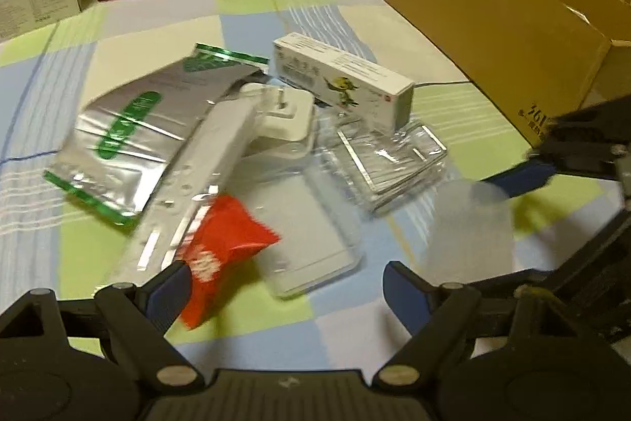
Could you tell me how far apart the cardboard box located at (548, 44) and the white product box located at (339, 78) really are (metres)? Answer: 0.180 metres
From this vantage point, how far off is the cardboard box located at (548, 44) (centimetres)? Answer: 24.2 centimetres
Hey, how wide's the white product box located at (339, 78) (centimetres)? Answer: 4.3 centimetres
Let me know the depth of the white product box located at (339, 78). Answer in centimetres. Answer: 27.2 centimetres
